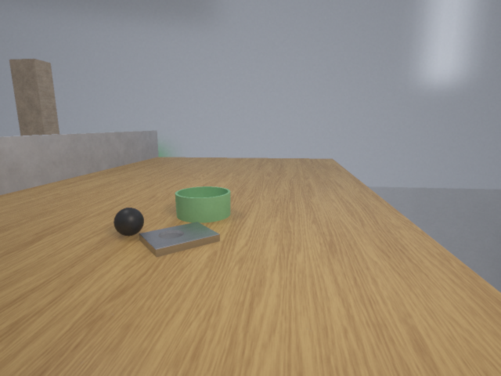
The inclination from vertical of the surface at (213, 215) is 2°.
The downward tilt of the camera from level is 12°.
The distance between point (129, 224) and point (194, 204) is 113 mm.
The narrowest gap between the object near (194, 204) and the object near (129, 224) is 73 mm.
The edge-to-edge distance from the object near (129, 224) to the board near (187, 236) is 12 mm.
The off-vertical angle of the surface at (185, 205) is 1°.
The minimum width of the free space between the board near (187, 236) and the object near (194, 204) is 27 mm.
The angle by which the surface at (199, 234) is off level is 1°.
